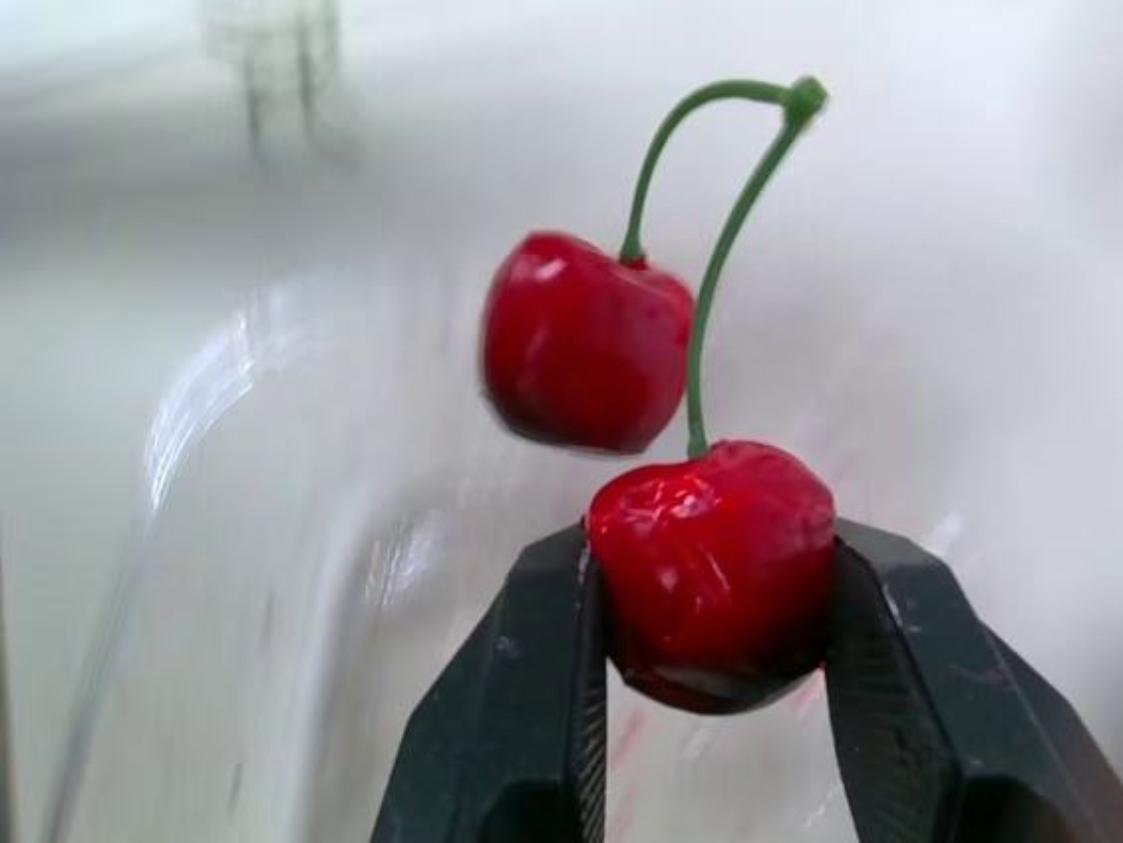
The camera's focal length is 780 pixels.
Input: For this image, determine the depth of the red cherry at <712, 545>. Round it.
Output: 8 centimetres.
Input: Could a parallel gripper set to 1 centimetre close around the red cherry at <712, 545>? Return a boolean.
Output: False
